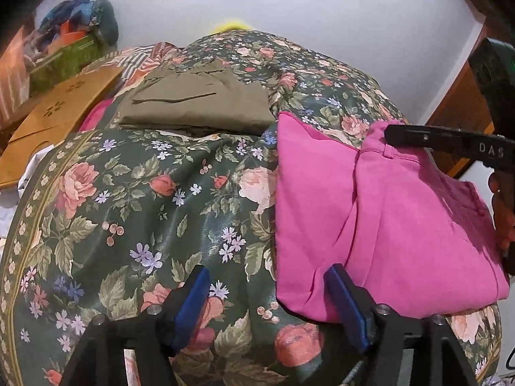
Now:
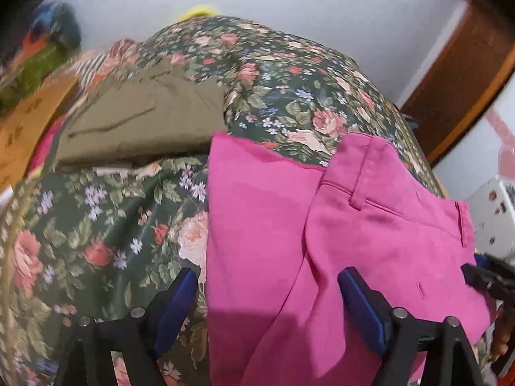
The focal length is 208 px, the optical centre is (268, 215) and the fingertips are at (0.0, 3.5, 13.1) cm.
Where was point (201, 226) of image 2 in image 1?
[259, 175]
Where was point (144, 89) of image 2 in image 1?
[202, 79]
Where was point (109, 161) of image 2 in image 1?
[170, 128]
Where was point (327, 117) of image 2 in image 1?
[353, 122]
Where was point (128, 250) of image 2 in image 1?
[187, 191]
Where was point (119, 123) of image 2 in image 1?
[184, 99]
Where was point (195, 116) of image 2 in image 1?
[248, 105]
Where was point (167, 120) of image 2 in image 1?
[225, 104]
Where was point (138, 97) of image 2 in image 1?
[197, 83]
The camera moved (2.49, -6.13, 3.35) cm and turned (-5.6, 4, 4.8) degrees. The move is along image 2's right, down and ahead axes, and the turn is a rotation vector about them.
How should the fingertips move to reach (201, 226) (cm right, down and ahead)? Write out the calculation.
Same point in image 1: (259, 175)
Lens distortion: small
With the camera's turn undone = (259, 175) rotated by (5.6, -4, -4.8) degrees = (240, 155)
Parallax in y = 155 - 226 = -71 px
Pixels from centre = 155 - 215 = -60 px
Depth = (focal length · move down - pixels from centre · move ahead) / parallax = (208 · (-6.13) - (-60) · 3.35) / (-71) = (-1275.04 - (-201)) / (-71) = -1074.04 / (-71) = 15.1 cm
Right of the camera = (x - centre x) · depth / focal length = (201 - 268) · 15.1 / 208 = -4.9 cm
Down from the camera = (y - centre y) · depth / focal length = (226 - 215) · 15.1 / 208 = 0.8 cm
From the fingertips = (right, down, depth) - fingertips = (-4.9, 0.8, 15.1) - (0.0, 3.5, 13.1) = (-4.9, -2.7, 2.0) cm
Between the fingers? no
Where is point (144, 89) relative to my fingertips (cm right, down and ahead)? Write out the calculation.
Same point in image 1: (202, 79)
Lens distortion: noticeable, but triangulation still works here
With the camera's turn undone = (202, 79) rotated by (5.6, -4, -4.8) degrees = (167, 51)
Parallax in y = 51 - 89 = -38 px
Pixels from centre = 51 - 215 = -164 px
Depth = (focal length · move down - pixels from centre · move ahead) / parallax = (208 · (-6.13) - (-164) · 3.35) / (-38) = (-1275.04 - (-549.4)) / (-38) = -725.64 / (-38) = 19.1 cm
Right of the camera ≈ -15.4 cm
Down from the camera ≈ -15.7 cm
From the fingertips = (right, down, depth) - fingertips = (-15.4, -15.7, 19.1) - (0.0, 3.5, 13.1) = (-15.4, -19.2, 6.0) cm
Between the fingers? no
